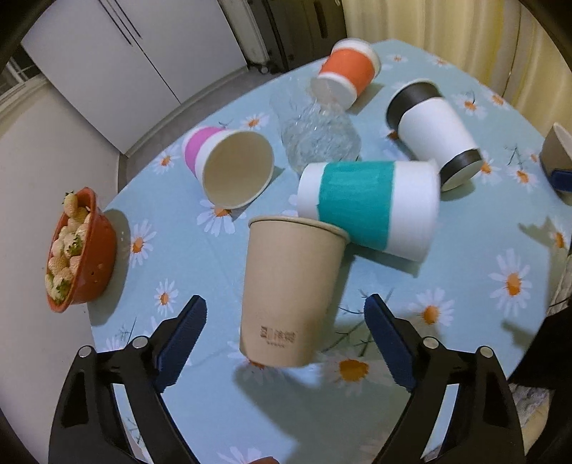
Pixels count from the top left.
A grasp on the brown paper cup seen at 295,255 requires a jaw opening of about 5.4 centimetres.
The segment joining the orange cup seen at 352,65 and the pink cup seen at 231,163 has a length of 18.7 centimetres.
